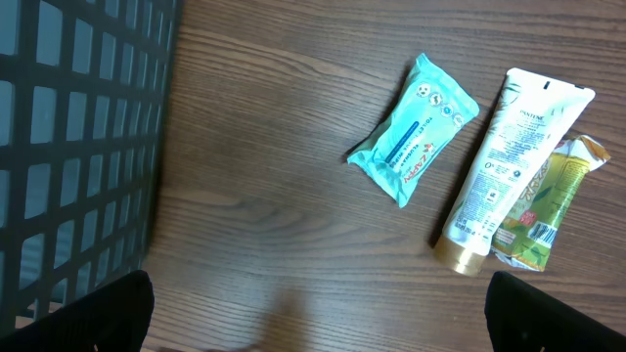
approach-axis distance from fingertips to the soft teal pouch near (413, 129): 22.4 cm
the soft teal pouch near (413, 129) left or right of hand: right
